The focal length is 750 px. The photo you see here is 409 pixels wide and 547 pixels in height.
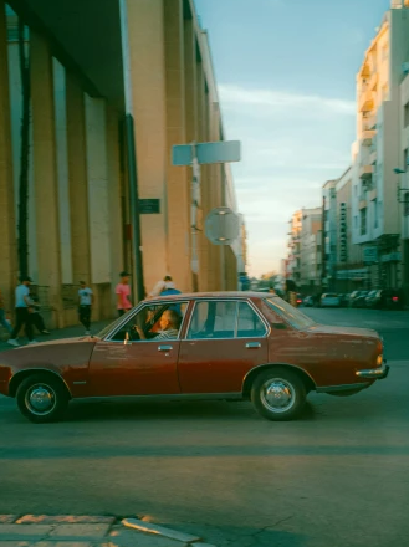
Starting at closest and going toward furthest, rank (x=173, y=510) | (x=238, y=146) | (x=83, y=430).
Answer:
1. (x=173, y=510)
2. (x=83, y=430)
3. (x=238, y=146)

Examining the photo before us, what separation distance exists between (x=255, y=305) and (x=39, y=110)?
2001 centimetres

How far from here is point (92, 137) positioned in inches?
1481

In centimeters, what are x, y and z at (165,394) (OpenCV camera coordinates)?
(-43, 136, 831)

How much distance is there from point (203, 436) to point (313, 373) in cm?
145

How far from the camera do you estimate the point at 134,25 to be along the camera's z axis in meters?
20.7

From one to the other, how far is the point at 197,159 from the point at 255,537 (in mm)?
10985

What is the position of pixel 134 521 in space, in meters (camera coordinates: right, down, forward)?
(-0.44, 1.55, 4.56)

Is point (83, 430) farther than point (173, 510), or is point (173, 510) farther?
point (83, 430)

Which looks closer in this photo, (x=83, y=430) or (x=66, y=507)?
(x=66, y=507)

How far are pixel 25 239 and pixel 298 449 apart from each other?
71.7 feet

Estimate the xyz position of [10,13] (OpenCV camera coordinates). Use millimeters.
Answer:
(-7585, -10130, 30101)

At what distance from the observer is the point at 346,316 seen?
37.1m

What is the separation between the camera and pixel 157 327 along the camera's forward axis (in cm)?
847

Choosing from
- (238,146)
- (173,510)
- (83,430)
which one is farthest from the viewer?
(238,146)

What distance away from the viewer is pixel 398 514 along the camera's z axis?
4.74m

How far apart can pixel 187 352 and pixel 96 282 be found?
27.0m

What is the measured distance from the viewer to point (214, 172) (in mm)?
56560

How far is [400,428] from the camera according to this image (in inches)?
299

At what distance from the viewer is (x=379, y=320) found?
31.0 meters

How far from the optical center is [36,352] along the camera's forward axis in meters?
8.52

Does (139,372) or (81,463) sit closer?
(81,463)

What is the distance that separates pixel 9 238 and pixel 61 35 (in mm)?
10448
